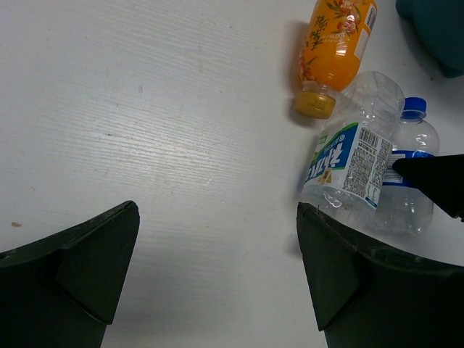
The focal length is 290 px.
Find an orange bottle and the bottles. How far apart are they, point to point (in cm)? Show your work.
Orange bottle: at (336, 50), depth ≈ 27.3 cm
Bottles: at (348, 163), depth ≈ 26.5 cm
Difference in the image plane ≈ 11.0 cm
Depth difference = 27.3 − 26.5 = 0.8 cm
Straight-line distance = √(difference in the image plane² + depth difference²) = √(11.0² + 0.8²) = 11.0 cm
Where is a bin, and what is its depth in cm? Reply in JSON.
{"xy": [436, 29], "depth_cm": 36.2}
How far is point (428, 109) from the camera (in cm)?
39.9
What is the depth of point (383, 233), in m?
0.351
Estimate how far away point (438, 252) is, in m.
0.385
